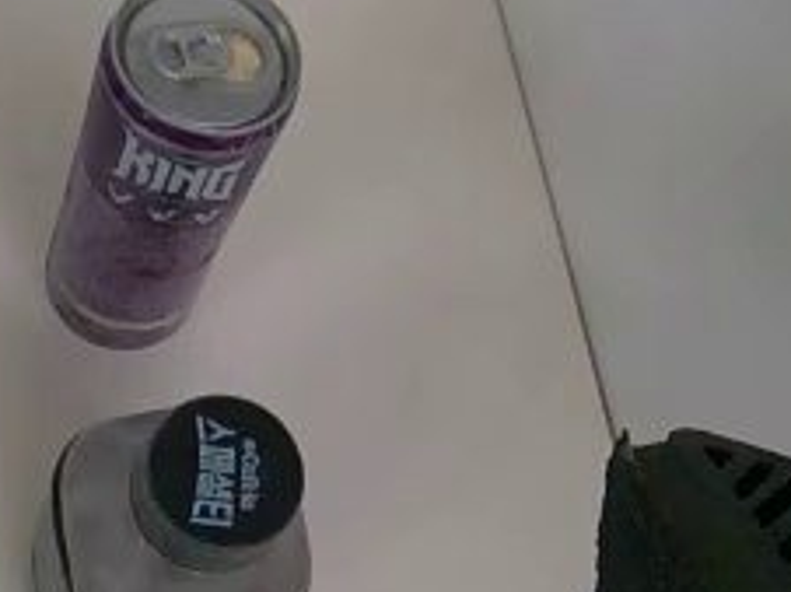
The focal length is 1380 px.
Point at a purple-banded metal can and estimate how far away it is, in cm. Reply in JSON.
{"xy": [194, 99], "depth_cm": 37.7}
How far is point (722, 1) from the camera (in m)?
0.471
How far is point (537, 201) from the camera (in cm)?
57.7
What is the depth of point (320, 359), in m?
0.527
